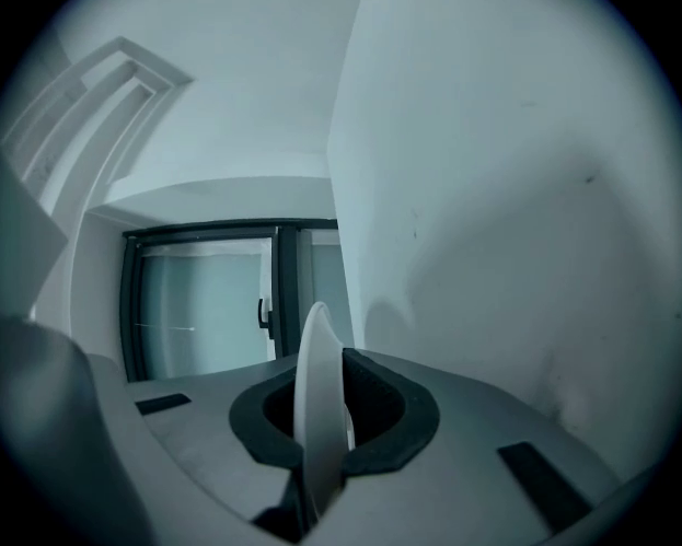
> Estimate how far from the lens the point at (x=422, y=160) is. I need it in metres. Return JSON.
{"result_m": 0.089}
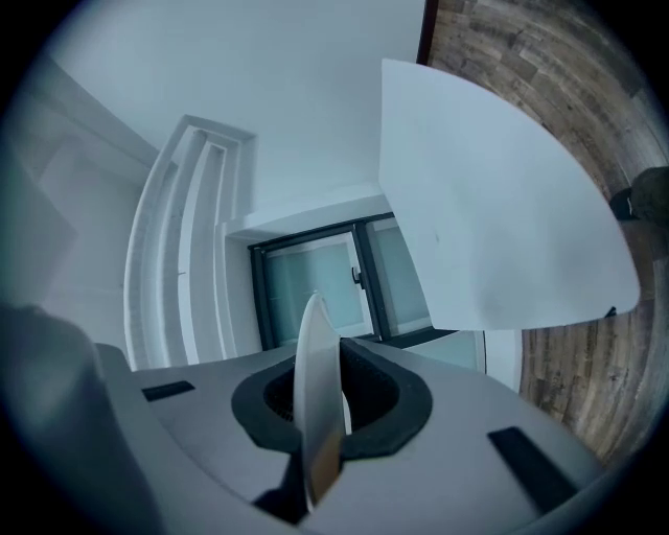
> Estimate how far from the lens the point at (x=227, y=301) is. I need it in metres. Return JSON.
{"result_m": 0.858}
